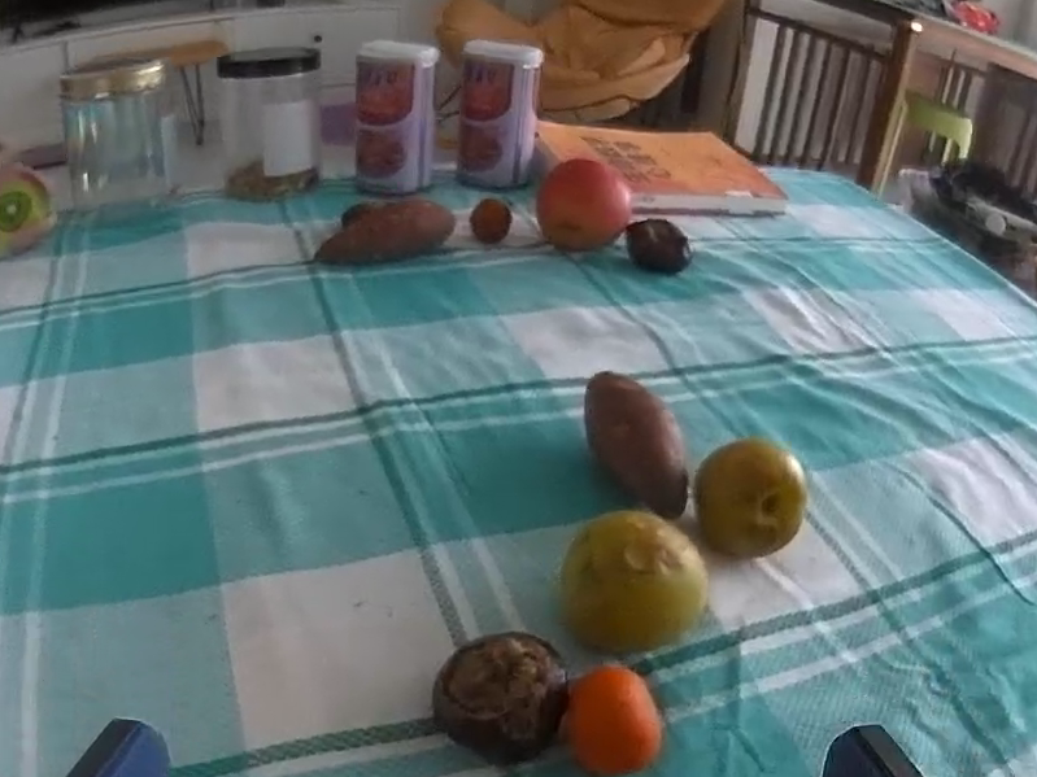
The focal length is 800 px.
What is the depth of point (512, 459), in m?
0.362
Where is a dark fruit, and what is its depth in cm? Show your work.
Pixel: (497, 698)
Opposite edges: (432, 697), (566, 697)
Size in the image = 566 - 432 = 134 px
True size ~ 4.1 cm
Distance from the camera = focal length * true size / size in the image = 800 * 4.1 / 134 = 24.5 cm
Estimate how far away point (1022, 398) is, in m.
0.461
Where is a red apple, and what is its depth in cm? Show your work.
Pixel: (583, 201)
Opposite edges: (536, 204), (631, 204)
Size in the image = 631 - 536 = 95 px
True size ~ 6.5 cm
Distance from the camera = focal length * true size / size in the image = 800 * 6.5 / 95 = 54.7 cm
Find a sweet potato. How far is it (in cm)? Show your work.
Pixel: (634, 435)
Opposite edges: (609, 472), (670, 412)
Size in the image = sqrt((670 - 609)**2 + (472 - 412)**2) = 86 px
True size ~ 3.8 cm
Distance from the camera = focal length * true size / size in the image = 800 * 3.8 / 86 = 35.3 cm
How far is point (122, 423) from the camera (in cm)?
36.3
